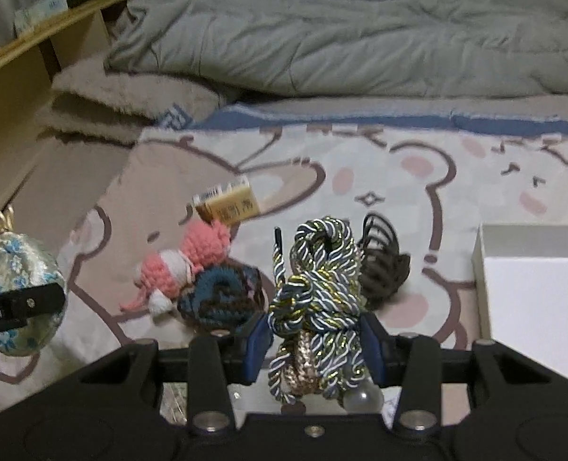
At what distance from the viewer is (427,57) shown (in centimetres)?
60.4

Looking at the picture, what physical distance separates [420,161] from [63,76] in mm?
778

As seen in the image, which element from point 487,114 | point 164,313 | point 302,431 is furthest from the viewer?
point 487,114

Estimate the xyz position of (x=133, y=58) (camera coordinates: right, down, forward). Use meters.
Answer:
(-0.314, -0.348, 0.611)

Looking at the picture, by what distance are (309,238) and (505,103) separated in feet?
2.117

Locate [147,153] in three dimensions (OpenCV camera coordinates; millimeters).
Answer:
(-238, -132, 568)

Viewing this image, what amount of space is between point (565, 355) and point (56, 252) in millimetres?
694

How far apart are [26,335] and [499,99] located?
2.635 feet

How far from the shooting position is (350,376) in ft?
0.404

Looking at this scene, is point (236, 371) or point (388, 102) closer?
point (236, 371)

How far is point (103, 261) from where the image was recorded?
0.445 meters

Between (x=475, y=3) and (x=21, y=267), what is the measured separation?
1.023 m

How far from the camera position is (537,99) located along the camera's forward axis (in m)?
0.558

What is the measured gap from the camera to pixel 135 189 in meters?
0.527

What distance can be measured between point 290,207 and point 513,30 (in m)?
0.645

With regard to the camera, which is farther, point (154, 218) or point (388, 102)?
point (388, 102)

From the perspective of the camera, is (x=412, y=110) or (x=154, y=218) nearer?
(x=154, y=218)

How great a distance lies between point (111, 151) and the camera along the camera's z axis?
690mm

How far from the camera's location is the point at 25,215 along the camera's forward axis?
577 mm

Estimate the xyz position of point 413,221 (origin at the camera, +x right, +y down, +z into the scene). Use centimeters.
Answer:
(15.1, -1.1, 39.2)

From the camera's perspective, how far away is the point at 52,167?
2.227 ft

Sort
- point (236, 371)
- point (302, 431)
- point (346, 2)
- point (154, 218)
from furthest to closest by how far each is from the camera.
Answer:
1. point (346, 2)
2. point (154, 218)
3. point (236, 371)
4. point (302, 431)

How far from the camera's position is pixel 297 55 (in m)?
0.649
